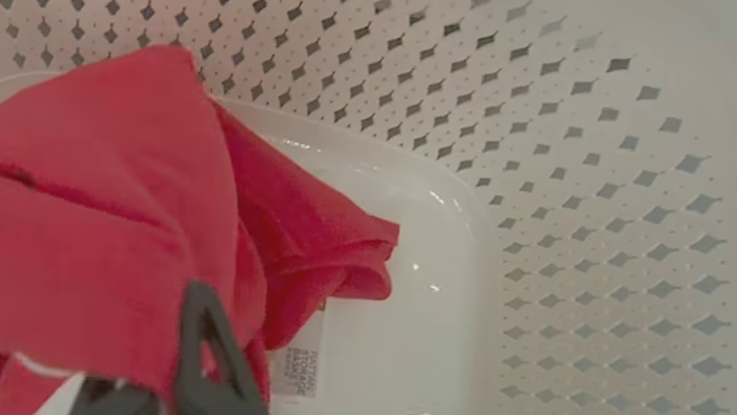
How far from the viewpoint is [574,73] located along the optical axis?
0.20 metres

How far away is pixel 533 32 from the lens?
20.1 cm

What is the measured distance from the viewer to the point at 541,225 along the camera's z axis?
0.23 meters

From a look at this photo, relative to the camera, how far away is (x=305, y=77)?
24.1cm

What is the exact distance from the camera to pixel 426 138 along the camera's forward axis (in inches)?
9.79

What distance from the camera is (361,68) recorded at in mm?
234

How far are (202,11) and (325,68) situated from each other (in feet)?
0.17

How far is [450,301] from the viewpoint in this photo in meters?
0.25

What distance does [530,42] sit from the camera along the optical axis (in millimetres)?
203

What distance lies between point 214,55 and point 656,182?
14.4cm

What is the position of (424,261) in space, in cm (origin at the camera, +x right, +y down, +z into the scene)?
(2.0, 2.0, 25.9)

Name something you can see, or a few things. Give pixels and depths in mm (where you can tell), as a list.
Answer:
- basket (530, 255): 230 mm
- red clothes (72, 229)

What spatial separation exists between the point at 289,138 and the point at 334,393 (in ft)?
0.34

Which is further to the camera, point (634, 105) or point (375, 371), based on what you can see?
point (375, 371)

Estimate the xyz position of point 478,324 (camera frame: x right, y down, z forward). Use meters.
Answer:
(0.037, 0.041, 0.243)

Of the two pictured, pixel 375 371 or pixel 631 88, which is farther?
pixel 375 371

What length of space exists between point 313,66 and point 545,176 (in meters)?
0.09
